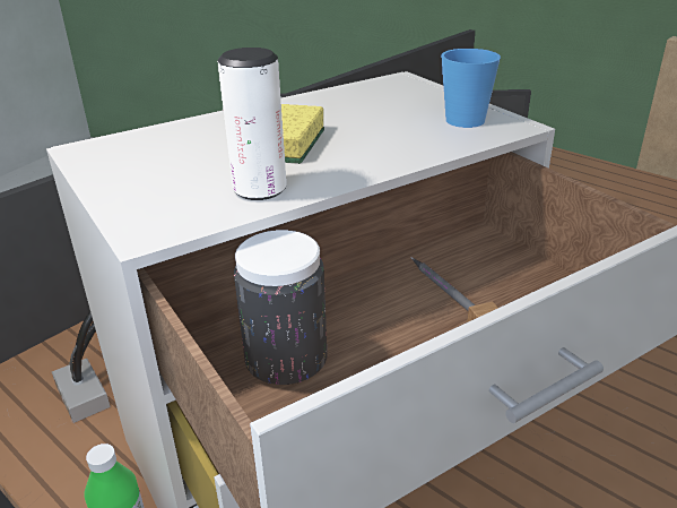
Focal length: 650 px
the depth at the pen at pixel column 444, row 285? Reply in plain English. Roughly 74.5 centimetres.
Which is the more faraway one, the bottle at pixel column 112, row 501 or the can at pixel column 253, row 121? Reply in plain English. That would be the bottle.
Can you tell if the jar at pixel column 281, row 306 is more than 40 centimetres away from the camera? yes
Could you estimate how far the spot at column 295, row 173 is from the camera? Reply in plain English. 67.4 centimetres, roughly.
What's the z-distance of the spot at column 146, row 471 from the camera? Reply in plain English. I'd say 87.0 centimetres.
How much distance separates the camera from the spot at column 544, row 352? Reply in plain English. Roughly 54.0 centimetres from the viewpoint.
